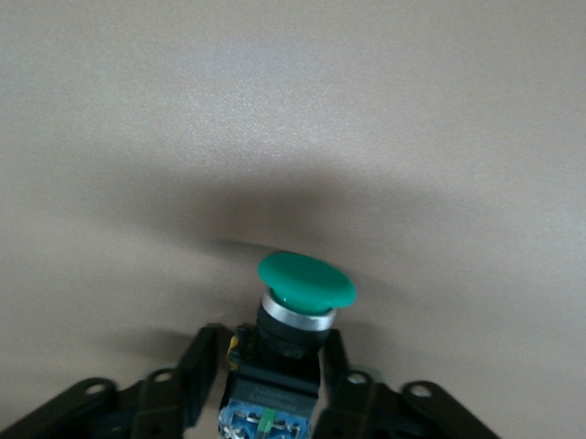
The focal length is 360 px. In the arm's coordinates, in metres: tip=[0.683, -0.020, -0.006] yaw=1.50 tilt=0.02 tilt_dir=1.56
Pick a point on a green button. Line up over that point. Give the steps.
Green button: pixel (305, 284)
Where the gripper would land: (272, 349)
Offset right in the picture ≈ 0.014 m
Offset up in the picture ≈ 0.040 m
Picture right, in the arm's axes = (cos(yaw), sin(yaw)) = (cos(1.50), sin(1.50)) = (0.071, 0.997)
Picture up, in the arm's axes = (-sin(yaw), cos(yaw)) = (-0.997, 0.071)
Move = offset right * picture right + offset up * picture up = 0.014 * (0.071, 0.997) + 0.040 * (-0.997, 0.071) = (-0.039, 0.017) m
New position = tip + move = (0.683, -0.020) + (-0.039, 0.017) = (0.644, -0.003) m
Distance to move = sqrt((-0.039)^2 + 0.017^2) = 0.043 m
Lined up before moving (within 0.02 m)? 0.043 >= 0.02, so no
